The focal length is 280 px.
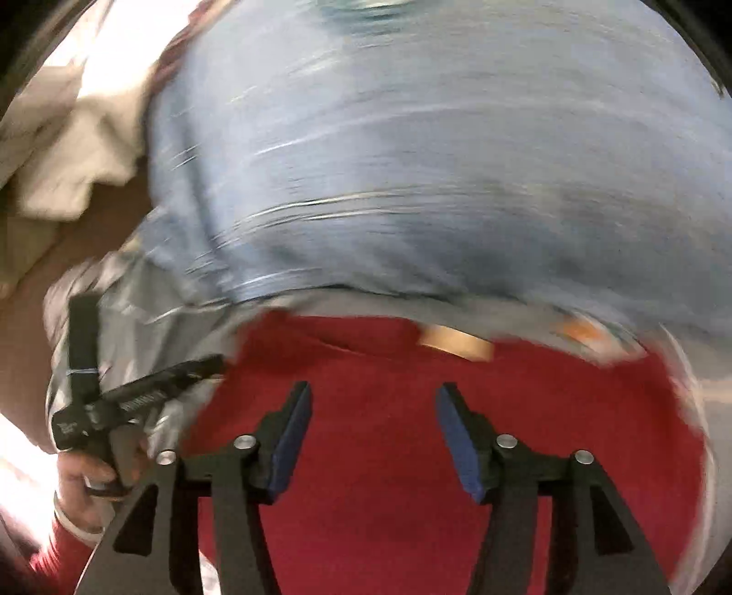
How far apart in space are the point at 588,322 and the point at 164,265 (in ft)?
1.822

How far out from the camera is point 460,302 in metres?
0.253

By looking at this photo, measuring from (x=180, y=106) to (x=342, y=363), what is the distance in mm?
431

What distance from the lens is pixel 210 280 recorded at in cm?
36.9

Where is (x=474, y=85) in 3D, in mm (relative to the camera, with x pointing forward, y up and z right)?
(142, 156, 75)

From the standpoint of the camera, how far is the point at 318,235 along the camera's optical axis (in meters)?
0.269

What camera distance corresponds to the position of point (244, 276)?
36.8cm

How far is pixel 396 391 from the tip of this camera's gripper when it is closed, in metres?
0.076

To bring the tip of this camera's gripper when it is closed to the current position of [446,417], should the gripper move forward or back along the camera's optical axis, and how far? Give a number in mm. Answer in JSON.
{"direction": "back", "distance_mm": 30}

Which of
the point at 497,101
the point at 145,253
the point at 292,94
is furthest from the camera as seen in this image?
the point at 145,253

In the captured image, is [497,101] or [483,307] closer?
[497,101]

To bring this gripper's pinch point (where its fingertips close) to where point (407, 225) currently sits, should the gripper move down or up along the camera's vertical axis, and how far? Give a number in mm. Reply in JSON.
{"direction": "up", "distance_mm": 103}

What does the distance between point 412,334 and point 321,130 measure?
0.650 feet

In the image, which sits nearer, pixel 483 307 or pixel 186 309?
pixel 483 307

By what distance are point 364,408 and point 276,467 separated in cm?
13.3

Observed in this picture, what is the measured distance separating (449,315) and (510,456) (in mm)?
195

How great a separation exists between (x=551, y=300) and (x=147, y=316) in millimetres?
507

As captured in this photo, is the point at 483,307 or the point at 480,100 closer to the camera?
the point at 480,100

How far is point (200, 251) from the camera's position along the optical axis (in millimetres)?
355

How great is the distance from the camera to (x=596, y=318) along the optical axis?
186 mm

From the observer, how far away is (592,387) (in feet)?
0.469

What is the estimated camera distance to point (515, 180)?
165 millimetres

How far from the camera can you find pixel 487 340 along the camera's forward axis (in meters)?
0.218

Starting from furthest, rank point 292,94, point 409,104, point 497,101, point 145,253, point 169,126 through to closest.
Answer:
1. point 145,253
2. point 169,126
3. point 292,94
4. point 409,104
5. point 497,101

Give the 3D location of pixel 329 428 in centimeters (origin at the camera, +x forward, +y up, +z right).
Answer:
(19.1, -8.9, -2.9)

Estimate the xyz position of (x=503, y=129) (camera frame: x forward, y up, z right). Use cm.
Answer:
(15.1, 12.4, 9.4)

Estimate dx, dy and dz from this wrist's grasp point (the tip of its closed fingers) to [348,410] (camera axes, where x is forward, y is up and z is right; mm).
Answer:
(69, -40, -17)
